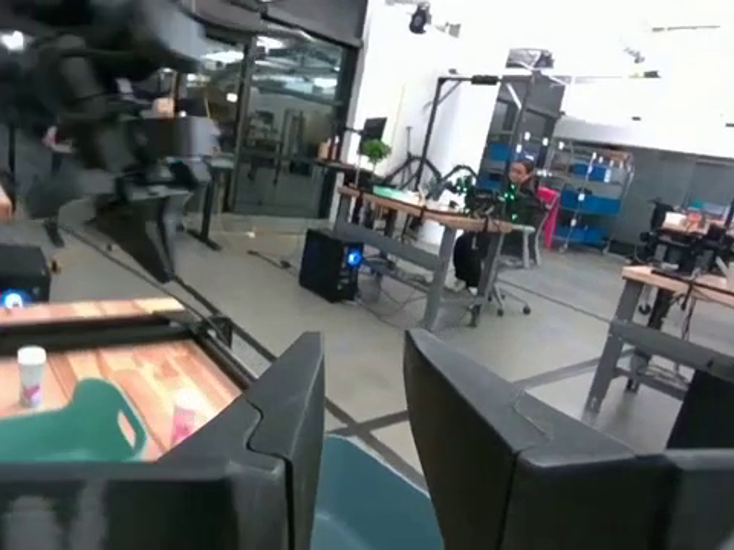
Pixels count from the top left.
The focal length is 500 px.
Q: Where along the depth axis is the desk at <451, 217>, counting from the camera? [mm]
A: The camera is 3212 millimeters from the desk at <451, 217>.
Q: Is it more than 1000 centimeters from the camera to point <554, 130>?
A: no
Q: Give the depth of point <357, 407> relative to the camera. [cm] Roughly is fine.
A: Close to 224 centimeters.
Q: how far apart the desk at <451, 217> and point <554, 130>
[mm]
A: I get 2818 millimeters.
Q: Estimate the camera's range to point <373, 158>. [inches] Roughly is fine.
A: I'd estimate 149 inches.
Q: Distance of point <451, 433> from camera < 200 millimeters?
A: yes
